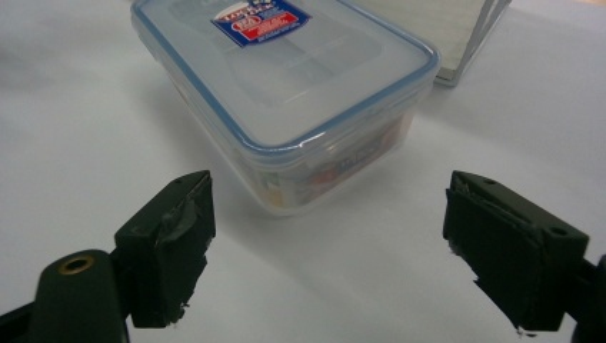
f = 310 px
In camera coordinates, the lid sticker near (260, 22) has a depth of 194 mm.
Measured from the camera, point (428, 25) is 283 mm away.
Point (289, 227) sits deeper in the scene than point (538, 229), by 125 mm.
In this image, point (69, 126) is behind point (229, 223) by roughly 56 mm.
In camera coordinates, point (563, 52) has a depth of 272 mm.
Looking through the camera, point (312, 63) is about 170 mm away.
